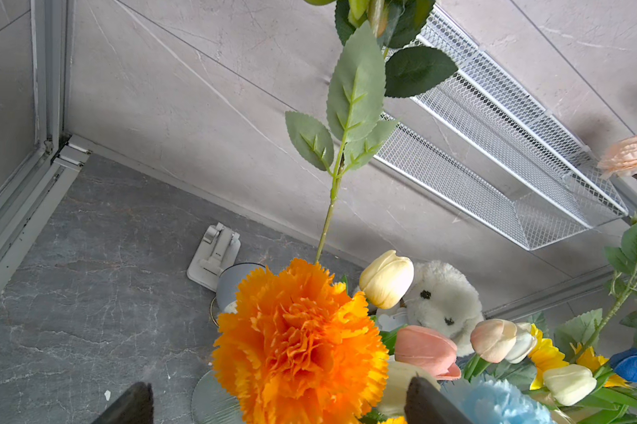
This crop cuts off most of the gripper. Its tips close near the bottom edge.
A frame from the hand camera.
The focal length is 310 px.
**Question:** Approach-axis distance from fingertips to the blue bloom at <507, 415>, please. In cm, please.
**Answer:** 1.8 cm

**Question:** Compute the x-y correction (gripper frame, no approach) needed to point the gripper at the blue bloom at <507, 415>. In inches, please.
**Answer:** 3.7 in to the right, 1.3 in down

